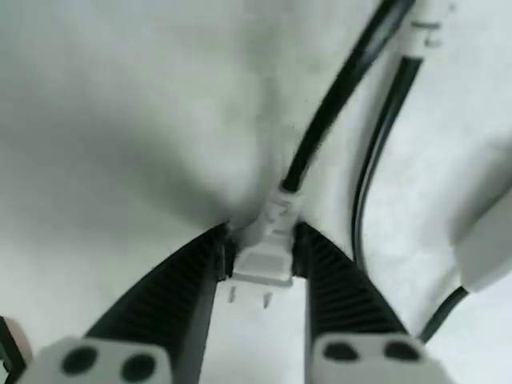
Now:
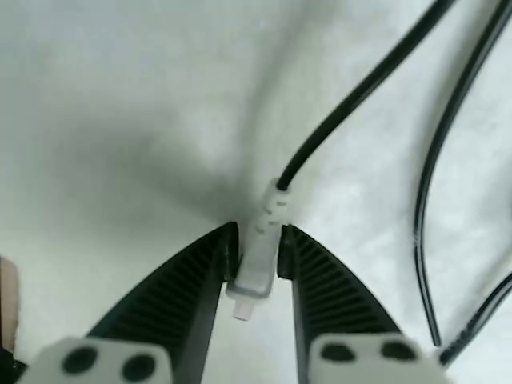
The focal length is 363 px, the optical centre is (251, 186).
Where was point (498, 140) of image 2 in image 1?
[423, 185]
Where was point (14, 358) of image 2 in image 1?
hidden
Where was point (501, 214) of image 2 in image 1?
[439, 240]
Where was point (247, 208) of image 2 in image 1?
hidden
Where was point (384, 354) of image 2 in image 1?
on the gripper
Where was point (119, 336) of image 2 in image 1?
on the gripper
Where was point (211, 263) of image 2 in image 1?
on the gripper
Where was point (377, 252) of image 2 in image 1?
hidden
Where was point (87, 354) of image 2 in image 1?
on the gripper
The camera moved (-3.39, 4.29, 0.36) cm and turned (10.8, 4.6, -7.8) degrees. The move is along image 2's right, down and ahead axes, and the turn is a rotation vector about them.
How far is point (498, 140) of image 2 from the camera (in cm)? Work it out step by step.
Match in image 1: (423, 185)
Lens distortion: small
With the camera's turn undone = (423, 185) rotated by (-10.8, -4.6, 7.8) degrees = (386, 274)
Disparity in y = 274 − 140 = 134 px
Pixels from centre = 274 − 186 = 88 px
Depth = (focal length × move down − pixels from centre × move ahead) / disparity = (363 × 4.29 − 88 × 0.36) / 134 = (1557.27 − 31.68) / 134 = 1525.59 / 134 = 11.4 cm
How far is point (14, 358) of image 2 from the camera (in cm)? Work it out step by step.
Match in image 1: hidden, so can't triangulate
Estimated depth ≈ 17.2 cm
